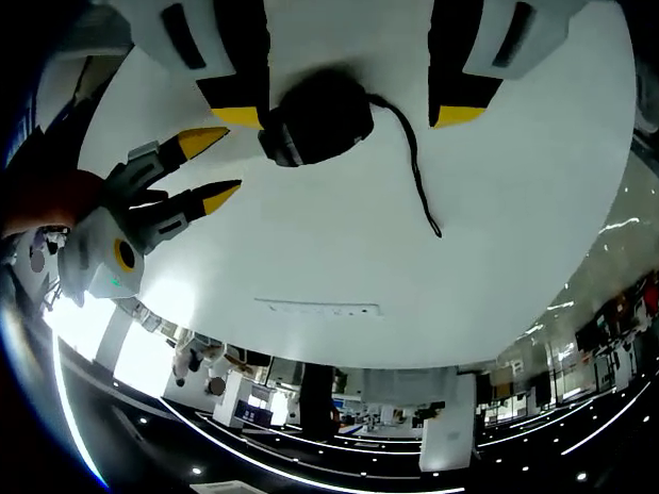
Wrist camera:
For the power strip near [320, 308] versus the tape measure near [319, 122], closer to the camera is the tape measure.
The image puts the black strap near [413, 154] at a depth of 19.4 cm.
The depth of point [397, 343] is 54.4 cm.
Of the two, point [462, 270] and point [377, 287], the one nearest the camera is point [462, 270].
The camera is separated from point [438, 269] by 31.2 cm.
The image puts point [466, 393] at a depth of 303.8 cm.
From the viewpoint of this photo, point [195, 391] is 362.2 cm away.
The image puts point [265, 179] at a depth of 25.0 cm.
